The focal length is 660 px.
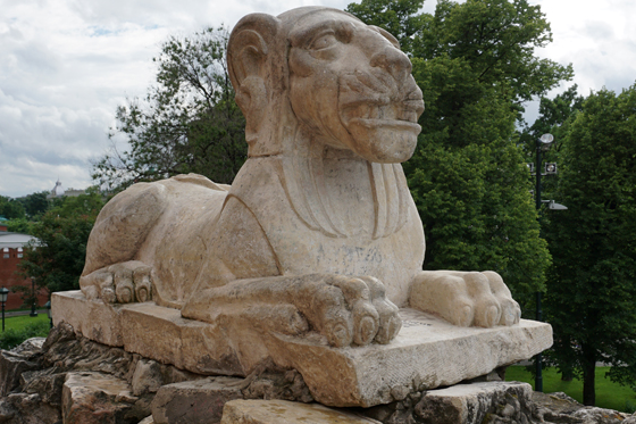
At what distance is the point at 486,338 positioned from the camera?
3142 millimetres

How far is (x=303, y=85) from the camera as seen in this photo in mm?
3307

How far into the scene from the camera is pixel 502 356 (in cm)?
320

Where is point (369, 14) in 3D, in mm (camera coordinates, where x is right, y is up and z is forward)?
(1368, 5177, 17301)

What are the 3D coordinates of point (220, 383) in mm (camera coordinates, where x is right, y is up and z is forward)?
(-473, -841, 3241)

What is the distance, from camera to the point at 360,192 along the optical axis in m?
3.56

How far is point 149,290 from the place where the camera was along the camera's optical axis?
172 inches

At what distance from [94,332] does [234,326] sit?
183 centimetres

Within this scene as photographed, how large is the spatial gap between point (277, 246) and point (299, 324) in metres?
0.50

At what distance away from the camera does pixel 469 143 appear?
13660mm

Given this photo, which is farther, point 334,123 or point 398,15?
point 398,15

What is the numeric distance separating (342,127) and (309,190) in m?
0.38

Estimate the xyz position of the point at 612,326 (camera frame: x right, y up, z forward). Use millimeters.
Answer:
(6079, -2364, 13115)

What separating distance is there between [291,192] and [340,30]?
2.76ft

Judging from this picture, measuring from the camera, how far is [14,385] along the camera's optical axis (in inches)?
206

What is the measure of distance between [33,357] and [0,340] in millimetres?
14727

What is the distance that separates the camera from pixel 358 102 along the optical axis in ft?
10.2

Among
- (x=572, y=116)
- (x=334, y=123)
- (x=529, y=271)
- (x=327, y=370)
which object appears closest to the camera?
(x=327, y=370)

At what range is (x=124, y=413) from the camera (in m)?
3.68

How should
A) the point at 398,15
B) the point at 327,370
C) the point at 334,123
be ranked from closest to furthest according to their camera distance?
the point at 327,370, the point at 334,123, the point at 398,15

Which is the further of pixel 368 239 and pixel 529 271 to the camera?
pixel 529 271

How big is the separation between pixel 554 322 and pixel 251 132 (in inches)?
490

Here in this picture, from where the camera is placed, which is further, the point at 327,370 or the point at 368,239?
the point at 368,239
